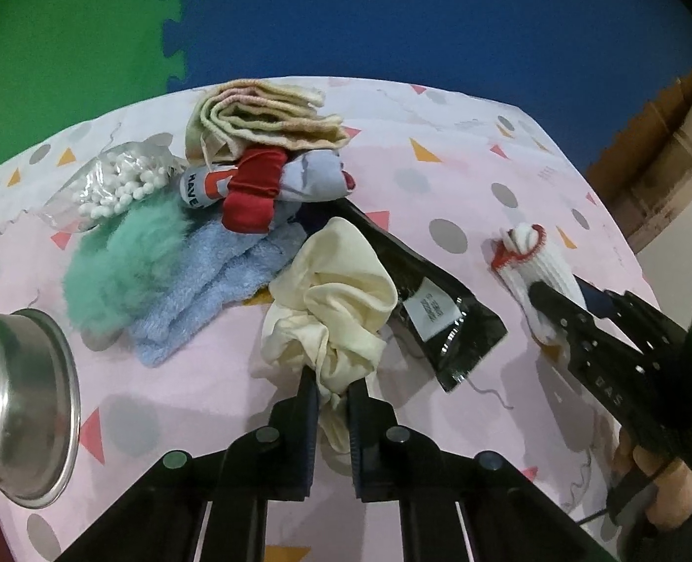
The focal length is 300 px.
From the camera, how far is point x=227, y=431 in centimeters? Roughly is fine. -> 12 cm
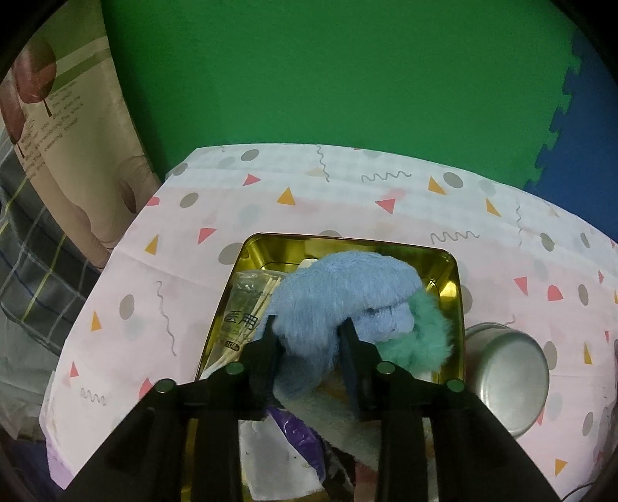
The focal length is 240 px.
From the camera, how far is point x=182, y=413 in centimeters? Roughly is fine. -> 6 cm
